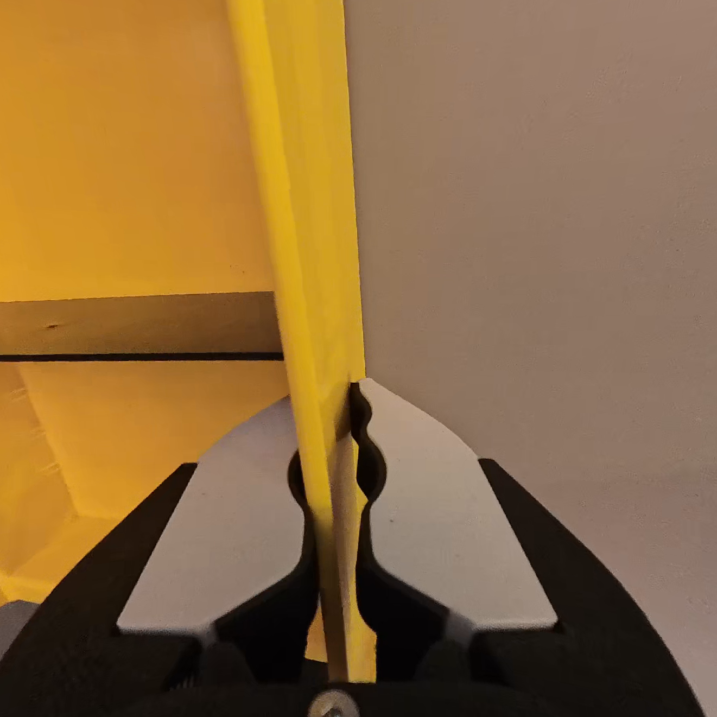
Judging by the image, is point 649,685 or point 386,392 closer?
point 649,685

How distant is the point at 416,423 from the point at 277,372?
88 mm

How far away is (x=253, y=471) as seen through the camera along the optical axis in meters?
0.09

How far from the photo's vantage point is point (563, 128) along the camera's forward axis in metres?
0.14

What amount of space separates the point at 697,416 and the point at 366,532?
14.6 centimetres

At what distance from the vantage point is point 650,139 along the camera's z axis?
140 millimetres

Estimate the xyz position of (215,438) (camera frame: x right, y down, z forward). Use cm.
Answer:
(-6.7, 3.9, 19.6)

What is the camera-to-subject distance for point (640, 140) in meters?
0.14

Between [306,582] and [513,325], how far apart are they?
12.4 cm

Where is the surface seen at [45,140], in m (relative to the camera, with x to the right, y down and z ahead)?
(-0.121, -0.081, 0.175)

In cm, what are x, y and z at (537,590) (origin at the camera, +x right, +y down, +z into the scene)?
(2.8, 3.7, 6.6)

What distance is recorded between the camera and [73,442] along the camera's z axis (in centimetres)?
21.6

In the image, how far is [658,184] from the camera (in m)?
0.14

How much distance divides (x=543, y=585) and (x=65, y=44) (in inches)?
8.49

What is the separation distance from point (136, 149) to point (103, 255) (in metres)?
0.04

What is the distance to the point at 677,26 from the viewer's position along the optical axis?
13.2 cm

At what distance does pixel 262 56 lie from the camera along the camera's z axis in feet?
0.23

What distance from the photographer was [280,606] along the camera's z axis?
6.4 centimetres

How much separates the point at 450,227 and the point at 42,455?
8.92 inches
